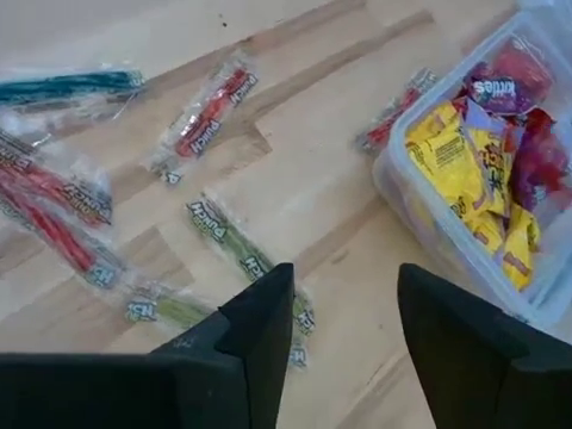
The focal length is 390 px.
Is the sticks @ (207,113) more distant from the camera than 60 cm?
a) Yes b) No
b)
